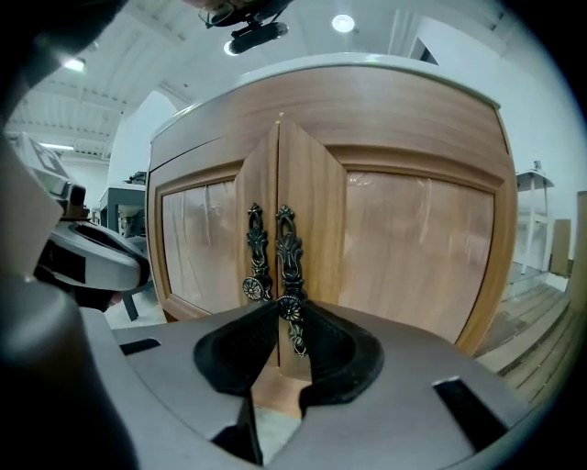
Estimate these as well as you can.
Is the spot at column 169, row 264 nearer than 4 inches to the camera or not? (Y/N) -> N.
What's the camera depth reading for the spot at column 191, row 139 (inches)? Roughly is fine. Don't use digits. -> Six inches.
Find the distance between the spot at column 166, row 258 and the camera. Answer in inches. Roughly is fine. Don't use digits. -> Eight inches.
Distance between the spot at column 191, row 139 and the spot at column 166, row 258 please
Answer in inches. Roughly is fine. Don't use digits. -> Eight inches.
